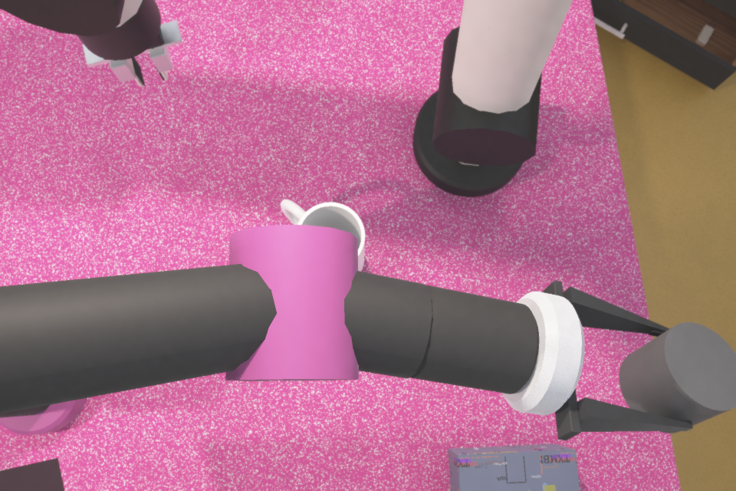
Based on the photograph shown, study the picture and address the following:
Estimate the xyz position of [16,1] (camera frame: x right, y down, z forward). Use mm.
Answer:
(-250, -173, 486)

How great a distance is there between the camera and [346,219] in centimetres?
69.0

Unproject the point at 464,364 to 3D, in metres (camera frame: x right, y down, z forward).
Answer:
(0.052, 0.064, 0.369)

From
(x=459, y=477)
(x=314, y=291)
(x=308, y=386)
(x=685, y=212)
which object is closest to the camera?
(x=314, y=291)

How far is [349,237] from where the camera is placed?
1.191ft

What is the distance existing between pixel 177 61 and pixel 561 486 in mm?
620

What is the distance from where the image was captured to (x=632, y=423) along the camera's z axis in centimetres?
39.1

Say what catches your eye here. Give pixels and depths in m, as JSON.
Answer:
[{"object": "cylinder", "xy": [681, 375], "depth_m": 0.399}]

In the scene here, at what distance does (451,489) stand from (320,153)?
0.39 metres

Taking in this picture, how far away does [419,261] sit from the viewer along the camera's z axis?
29.80 inches

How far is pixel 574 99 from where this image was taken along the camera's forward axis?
79.8 cm

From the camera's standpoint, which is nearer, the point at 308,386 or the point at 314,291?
the point at 314,291

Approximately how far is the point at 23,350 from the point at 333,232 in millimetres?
151

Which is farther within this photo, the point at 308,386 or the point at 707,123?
the point at 707,123

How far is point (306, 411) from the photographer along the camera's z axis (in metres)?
0.72

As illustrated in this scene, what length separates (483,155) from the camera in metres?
0.67

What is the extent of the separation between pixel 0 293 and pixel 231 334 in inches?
3.90

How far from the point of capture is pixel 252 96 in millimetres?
795
